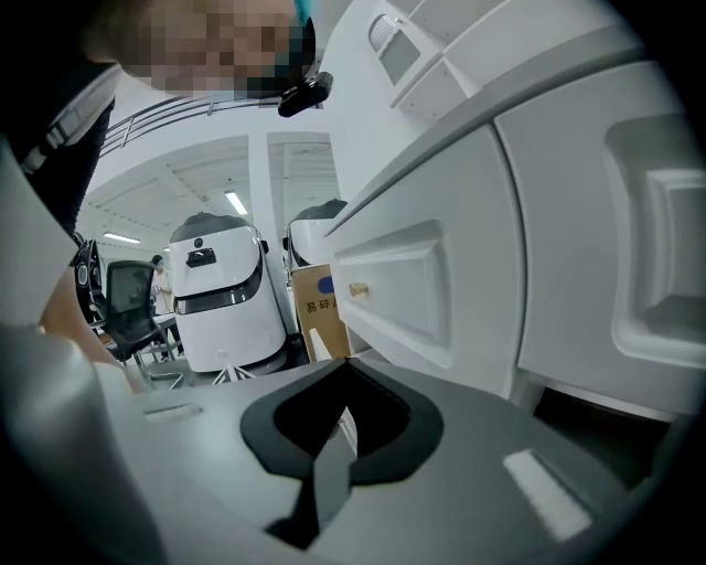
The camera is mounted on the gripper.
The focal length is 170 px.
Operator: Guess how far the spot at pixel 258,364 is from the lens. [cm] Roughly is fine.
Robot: I'd estimate 77 centimeters.
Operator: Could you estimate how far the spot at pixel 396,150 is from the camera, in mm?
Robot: I'd estimate 829 millimeters.
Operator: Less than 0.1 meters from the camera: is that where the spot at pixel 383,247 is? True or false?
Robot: false
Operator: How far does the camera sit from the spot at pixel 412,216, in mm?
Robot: That's 133 millimeters.
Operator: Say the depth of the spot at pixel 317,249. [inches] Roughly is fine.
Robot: It's roughly 38 inches from the lens.
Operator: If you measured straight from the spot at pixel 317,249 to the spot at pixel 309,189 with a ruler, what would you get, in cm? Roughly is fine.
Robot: Best guess: 307 centimeters.
